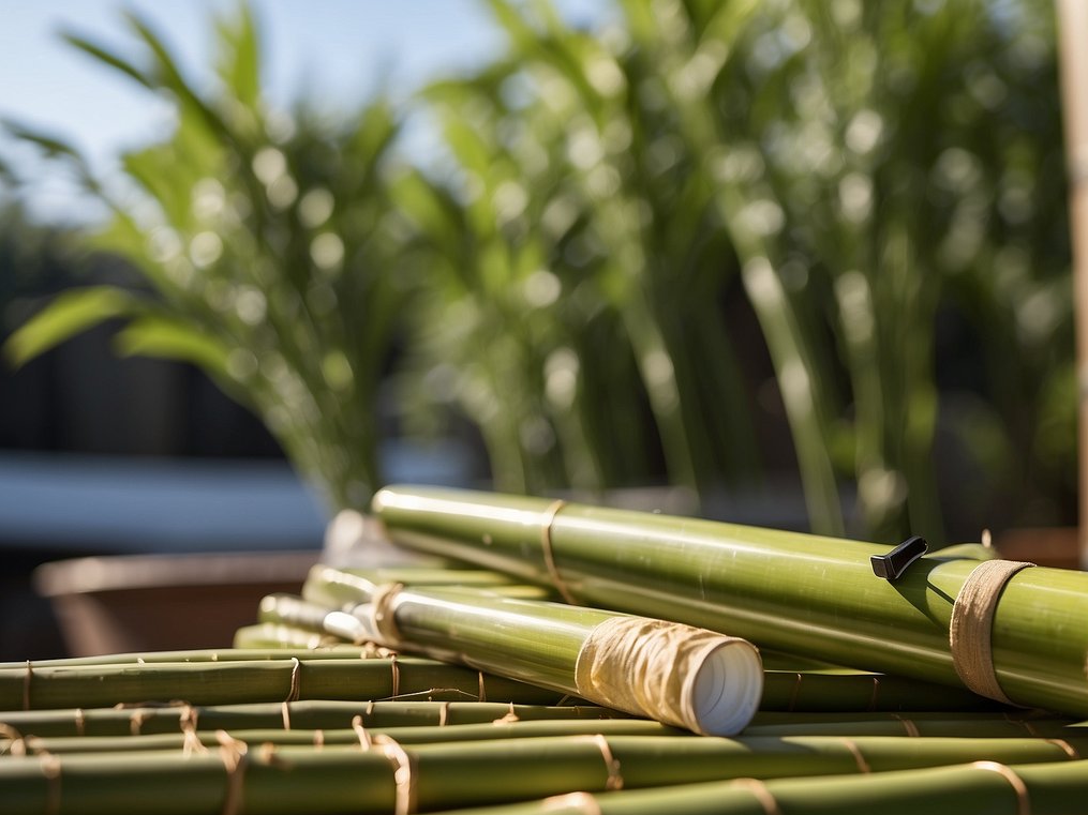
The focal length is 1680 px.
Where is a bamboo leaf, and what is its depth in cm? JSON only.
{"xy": [68, 319], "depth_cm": 231.8}
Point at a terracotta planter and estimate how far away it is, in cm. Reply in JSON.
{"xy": [164, 598], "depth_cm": 190.5}
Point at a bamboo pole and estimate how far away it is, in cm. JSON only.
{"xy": [581, 652], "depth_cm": 85.3}
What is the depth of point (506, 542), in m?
1.033
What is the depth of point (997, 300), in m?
2.966
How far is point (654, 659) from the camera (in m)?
0.806
